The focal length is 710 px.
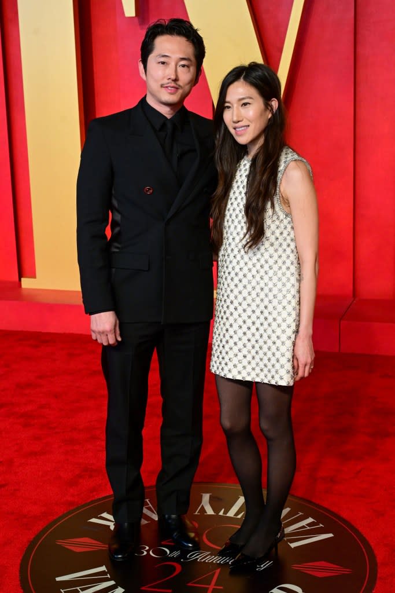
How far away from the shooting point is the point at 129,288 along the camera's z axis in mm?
2289

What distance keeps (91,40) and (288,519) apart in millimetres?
4670

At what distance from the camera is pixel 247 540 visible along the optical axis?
7.55ft

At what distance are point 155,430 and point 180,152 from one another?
1650mm

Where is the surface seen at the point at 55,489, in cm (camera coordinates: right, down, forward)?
(-58, 79, 288)

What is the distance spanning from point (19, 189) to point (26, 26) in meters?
1.42

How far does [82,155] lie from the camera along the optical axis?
7.50ft

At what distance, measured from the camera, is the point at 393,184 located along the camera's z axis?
207 inches

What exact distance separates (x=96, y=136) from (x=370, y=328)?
9.77 feet

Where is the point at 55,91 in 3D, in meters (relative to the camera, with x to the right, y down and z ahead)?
(-1.16, -1.68, 5.80)

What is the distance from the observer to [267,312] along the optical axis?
7.03 feet

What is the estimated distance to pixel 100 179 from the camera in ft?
7.25

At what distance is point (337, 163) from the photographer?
5.34 metres

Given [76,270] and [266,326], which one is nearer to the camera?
[266,326]

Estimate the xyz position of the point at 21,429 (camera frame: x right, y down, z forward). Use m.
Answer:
(-0.88, 0.67, 3.54)

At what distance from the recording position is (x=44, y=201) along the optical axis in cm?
596

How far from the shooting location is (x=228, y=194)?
2.20 m

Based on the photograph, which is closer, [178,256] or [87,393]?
[178,256]

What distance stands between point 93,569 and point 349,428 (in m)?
1.62

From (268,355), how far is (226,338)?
0.15 m

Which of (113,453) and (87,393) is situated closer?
(113,453)

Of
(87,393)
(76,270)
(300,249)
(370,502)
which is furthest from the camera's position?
(76,270)

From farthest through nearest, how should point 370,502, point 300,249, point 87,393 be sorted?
point 87,393 → point 370,502 → point 300,249
